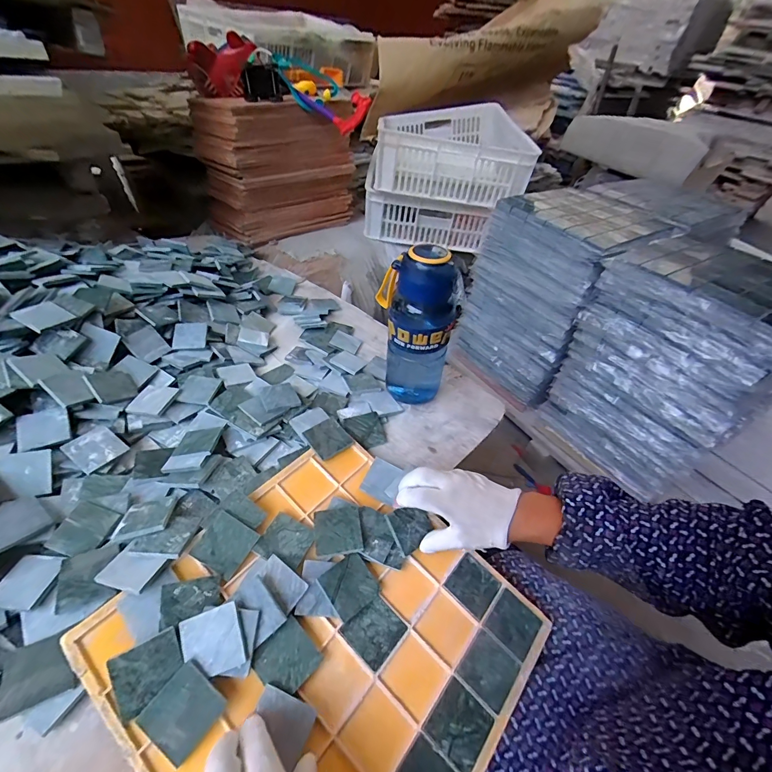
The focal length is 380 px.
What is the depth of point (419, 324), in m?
0.491
